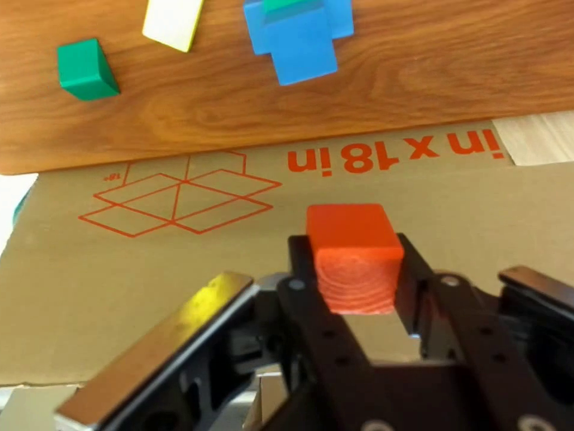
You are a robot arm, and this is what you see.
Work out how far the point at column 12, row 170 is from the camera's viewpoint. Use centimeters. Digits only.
35.5
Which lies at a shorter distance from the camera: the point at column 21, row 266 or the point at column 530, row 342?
point at column 530, row 342
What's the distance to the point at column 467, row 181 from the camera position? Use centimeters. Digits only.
31.3
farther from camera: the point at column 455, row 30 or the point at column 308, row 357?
point at column 455, row 30
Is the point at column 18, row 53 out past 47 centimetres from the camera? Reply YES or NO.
NO.
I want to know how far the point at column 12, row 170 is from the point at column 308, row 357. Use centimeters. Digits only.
35.6
